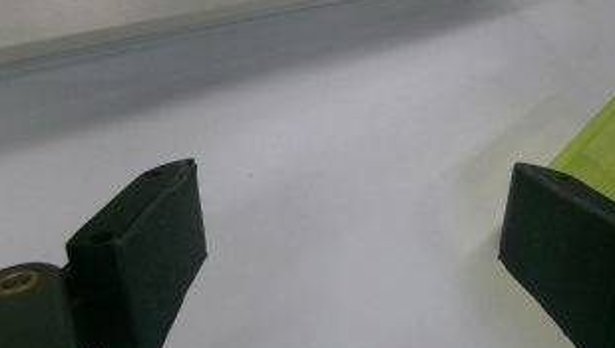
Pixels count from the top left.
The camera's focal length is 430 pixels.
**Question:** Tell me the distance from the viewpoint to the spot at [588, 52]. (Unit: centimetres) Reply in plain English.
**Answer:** The distance from the camera to the spot at [588, 52] is 36.8 centimetres.

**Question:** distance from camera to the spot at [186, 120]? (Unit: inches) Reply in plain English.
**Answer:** The spot at [186, 120] lies at roughly 8.7 inches from the camera.

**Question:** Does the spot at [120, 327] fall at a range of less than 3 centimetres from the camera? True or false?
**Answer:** false

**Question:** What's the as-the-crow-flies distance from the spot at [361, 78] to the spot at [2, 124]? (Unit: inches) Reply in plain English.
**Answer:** The 3D distance between the spot at [361, 78] and the spot at [2, 124] comes to 7.4 inches.

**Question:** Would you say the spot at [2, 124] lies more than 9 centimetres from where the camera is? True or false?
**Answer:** true

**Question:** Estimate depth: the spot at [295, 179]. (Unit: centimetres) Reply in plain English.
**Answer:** Seen from the camera, the spot at [295, 179] lies at a depth of 22.1 centimetres.

